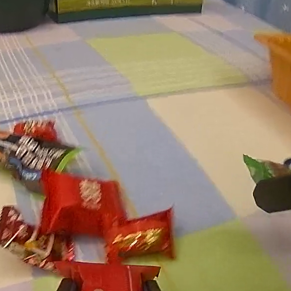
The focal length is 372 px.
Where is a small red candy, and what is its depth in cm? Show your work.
Position in the image: (145, 235)
Opposite edges: (111, 236), (172, 233)
Size in pixels = √((172 − 111)² + (236 − 233)²) = 61 px
Actual size ≈ 3.8 cm
Distance from the camera = focal length × actual size / size in pixels = 372 × 3.8 / 61 = 23.2 cm
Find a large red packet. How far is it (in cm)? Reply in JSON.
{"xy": [80, 203], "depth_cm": 21.9}
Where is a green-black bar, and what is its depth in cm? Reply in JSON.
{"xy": [16, 151], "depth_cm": 26.1}
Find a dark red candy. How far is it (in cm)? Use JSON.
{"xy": [26, 238], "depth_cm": 20.6}
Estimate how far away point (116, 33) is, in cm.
50.3
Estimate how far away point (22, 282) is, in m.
0.212
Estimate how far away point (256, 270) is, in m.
0.222
